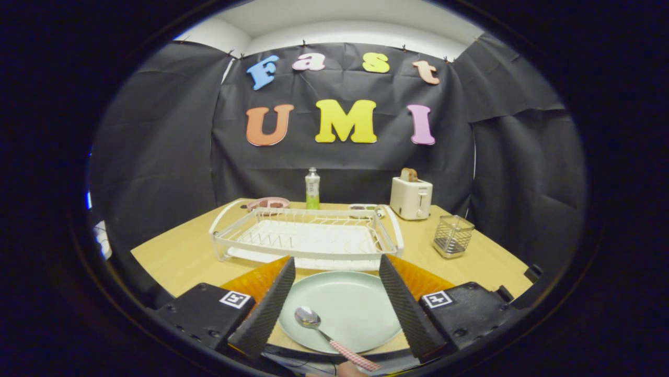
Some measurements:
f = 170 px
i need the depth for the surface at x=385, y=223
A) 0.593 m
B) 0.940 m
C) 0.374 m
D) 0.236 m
A)

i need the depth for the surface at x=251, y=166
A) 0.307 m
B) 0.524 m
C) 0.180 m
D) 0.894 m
D)

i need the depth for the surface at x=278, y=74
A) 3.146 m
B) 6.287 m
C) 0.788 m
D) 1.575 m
C)

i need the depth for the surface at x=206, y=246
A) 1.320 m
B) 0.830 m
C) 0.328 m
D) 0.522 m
C)

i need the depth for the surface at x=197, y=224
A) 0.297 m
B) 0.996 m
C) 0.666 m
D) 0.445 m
D)

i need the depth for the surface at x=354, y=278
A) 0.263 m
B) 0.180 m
A)

